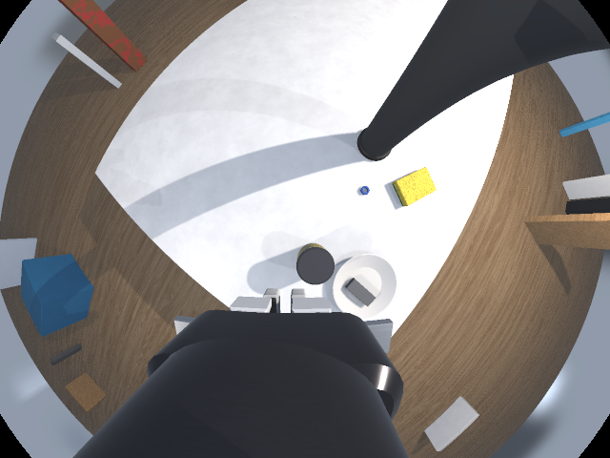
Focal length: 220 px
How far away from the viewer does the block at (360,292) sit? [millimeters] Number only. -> 502
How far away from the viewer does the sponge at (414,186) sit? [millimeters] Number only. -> 499
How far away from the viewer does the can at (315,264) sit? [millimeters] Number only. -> 415
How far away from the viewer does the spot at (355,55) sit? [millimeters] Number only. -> 521
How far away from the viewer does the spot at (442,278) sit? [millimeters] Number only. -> 1149
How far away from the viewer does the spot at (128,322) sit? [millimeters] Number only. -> 1119
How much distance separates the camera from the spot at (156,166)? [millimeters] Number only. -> 516
